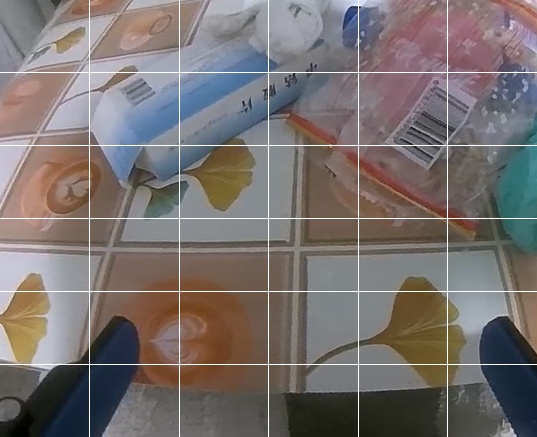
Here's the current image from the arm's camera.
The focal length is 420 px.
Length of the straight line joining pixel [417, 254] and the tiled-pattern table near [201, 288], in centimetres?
10.4 cm.
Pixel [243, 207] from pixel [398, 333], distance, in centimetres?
10.1 cm.
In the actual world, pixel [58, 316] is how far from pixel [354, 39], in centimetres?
22.8 cm.
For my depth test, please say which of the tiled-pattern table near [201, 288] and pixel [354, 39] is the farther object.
Pixel [354, 39].
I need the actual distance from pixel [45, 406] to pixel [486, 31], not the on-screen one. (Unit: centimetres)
24.1 cm.
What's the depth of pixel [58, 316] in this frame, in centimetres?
19.7 cm.
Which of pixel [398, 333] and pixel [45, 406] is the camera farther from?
Pixel [398, 333].
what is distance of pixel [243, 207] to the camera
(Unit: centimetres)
22.2 cm.
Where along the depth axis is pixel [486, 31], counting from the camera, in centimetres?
18.8 cm.
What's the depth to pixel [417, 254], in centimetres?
19.2 cm.
